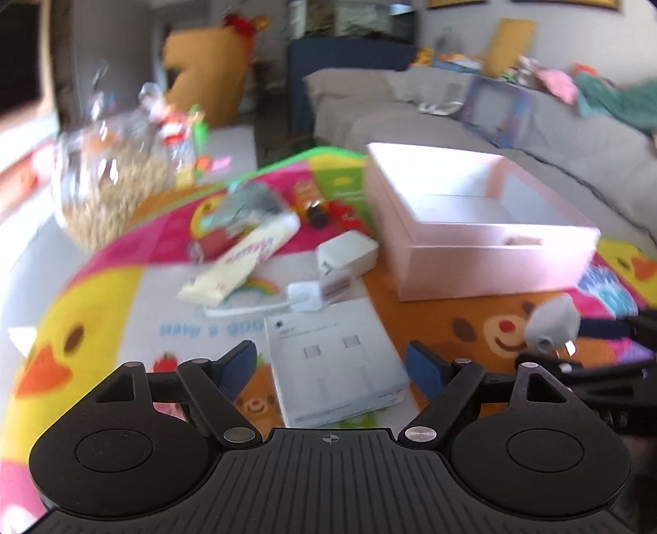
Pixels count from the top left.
The photo places the point at <341, 54> at a depth of 5.8 feet.
Taking the point at <431, 335> as the reference, the point at <307, 120> is farther away by 5.9 feet.
Straight-line distance, the point at <490, 395> to the point at <346, 369>: 0.3 feet.
